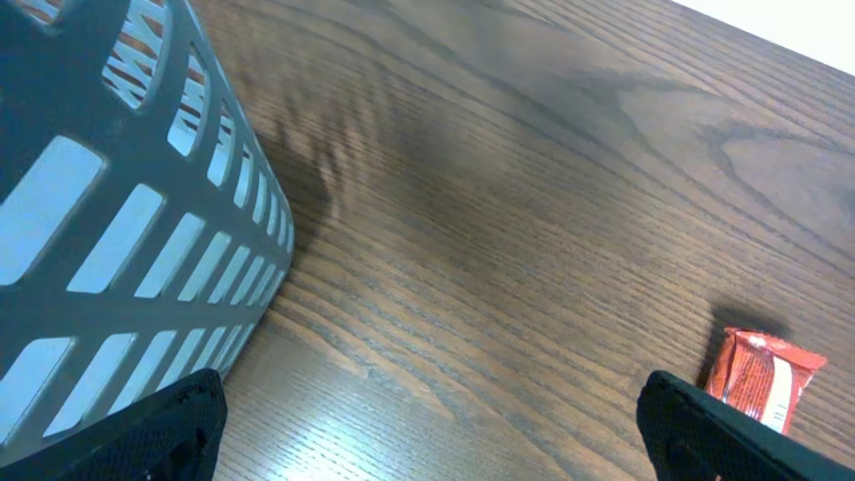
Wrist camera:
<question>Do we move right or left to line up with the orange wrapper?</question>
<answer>right</answer>
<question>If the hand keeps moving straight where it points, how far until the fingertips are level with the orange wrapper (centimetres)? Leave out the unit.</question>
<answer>11.8</answer>
